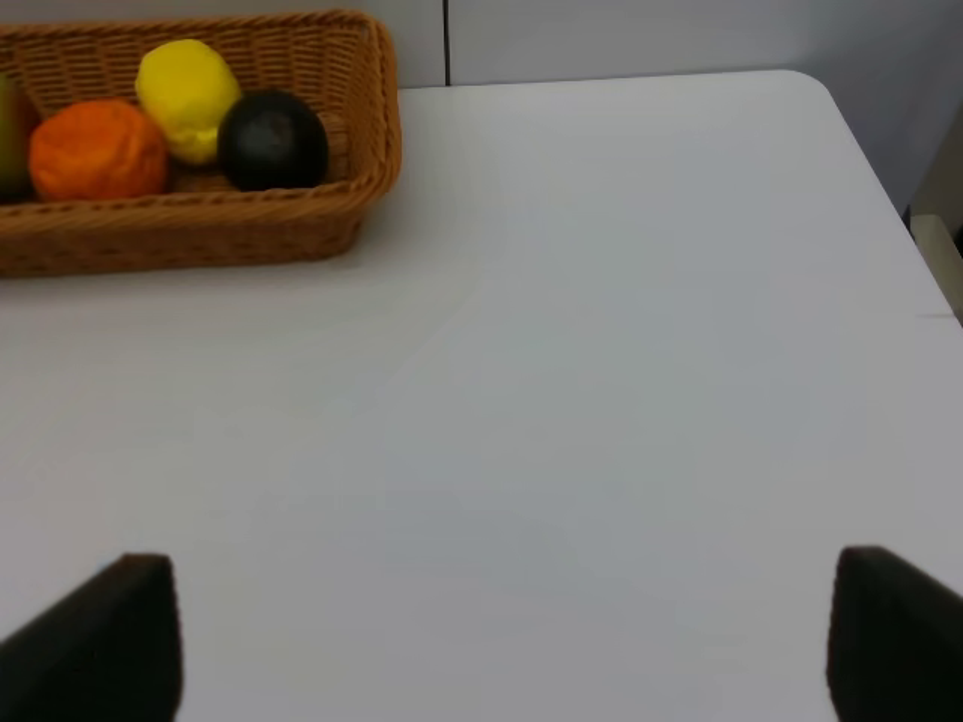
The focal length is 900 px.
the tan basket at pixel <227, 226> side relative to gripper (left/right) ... Left.
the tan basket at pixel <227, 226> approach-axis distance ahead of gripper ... 38.2 cm.
